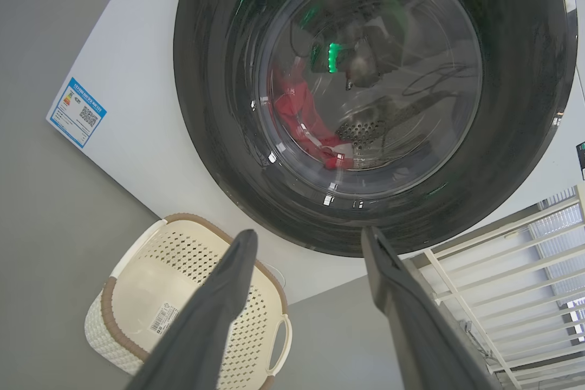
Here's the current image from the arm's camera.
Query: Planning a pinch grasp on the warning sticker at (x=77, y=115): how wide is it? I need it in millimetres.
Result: 63 millimetres
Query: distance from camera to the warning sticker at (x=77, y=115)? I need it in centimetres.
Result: 39 centimetres
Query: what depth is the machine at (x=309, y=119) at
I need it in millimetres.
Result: 412 millimetres
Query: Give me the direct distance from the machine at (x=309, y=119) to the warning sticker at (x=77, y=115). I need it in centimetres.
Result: 35 centimetres
